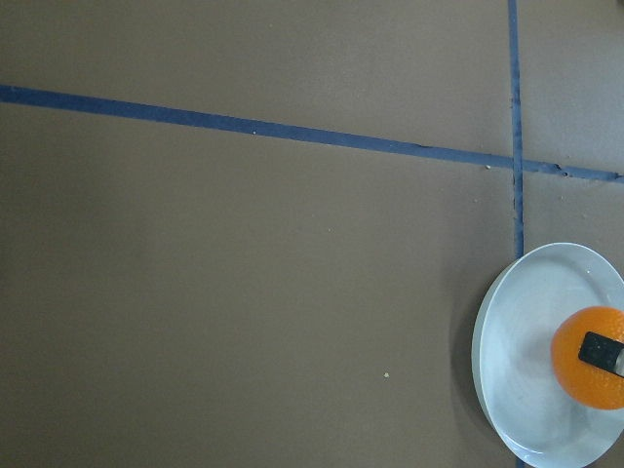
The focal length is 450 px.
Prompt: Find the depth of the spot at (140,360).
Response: ~27.5 centimetres

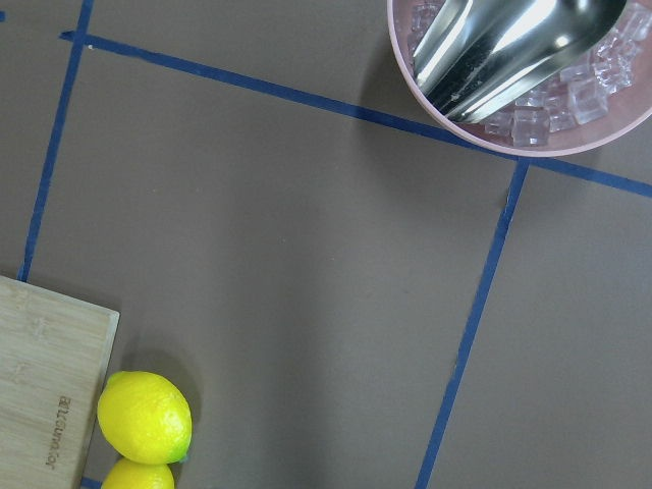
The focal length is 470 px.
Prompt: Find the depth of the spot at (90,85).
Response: ~41.8 centimetres

